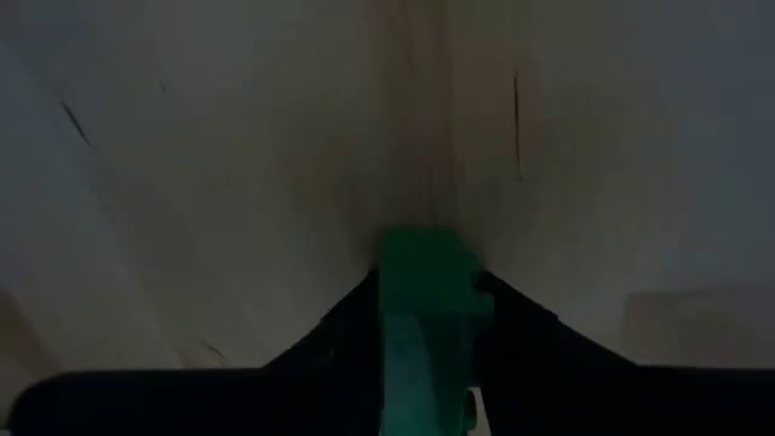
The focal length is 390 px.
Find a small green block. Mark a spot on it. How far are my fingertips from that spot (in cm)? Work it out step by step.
Where the fingertips would meet: pixel (429, 287), depth ≈ 10.9 cm
Small green block: pixel (423, 291), depth ≈ 8.1 cm
Ahead = object depth − fingertip depth = 8.1 − 10.9 = -2.8 cm
Right of the fingertips ≈ -0.4 cm
Down from the fingertips ≈ -0.4 cm
Straight-line distance = √(ahead² + right² + down²) = √((-2.8)² + (-0.4)² + (-0.4)²) = 2.9 cm
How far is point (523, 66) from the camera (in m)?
0.078
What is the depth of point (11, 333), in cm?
12.2
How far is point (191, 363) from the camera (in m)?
0.124
